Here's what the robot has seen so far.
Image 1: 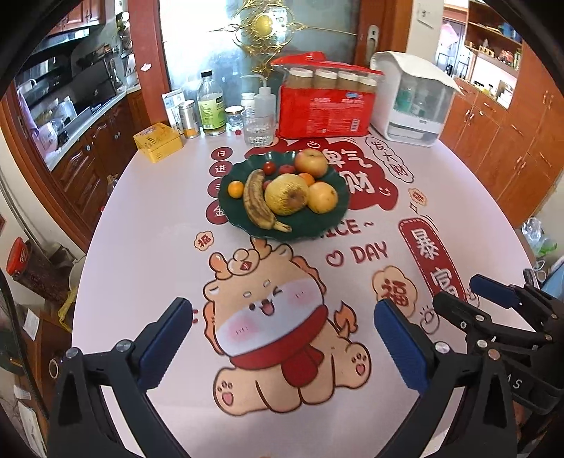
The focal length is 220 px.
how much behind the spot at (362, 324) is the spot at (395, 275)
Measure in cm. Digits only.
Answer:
4.4
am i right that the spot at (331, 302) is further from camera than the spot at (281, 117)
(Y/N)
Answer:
N.
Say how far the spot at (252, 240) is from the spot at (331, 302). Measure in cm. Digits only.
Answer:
15.8
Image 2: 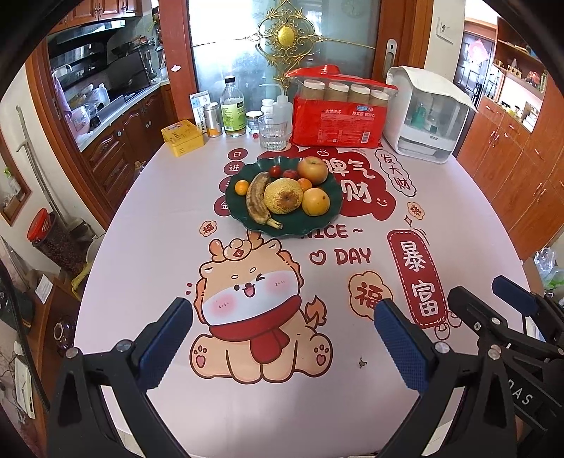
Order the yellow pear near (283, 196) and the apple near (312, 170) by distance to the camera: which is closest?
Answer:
yellow pear
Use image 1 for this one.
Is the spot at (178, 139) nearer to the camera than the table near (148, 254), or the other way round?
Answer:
table near (148, 254)
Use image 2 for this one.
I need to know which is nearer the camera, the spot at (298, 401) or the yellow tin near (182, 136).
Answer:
spot at (298, 401)
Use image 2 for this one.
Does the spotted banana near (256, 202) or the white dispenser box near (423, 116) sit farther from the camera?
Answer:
white dispenser box
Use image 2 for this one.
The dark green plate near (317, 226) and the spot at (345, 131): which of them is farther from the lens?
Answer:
spot at (345, 131)
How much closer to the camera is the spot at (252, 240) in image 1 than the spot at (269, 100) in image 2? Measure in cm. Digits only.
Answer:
23.9
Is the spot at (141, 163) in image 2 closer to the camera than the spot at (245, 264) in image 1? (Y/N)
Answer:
N.
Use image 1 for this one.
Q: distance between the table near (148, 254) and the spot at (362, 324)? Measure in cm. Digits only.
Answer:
36.3
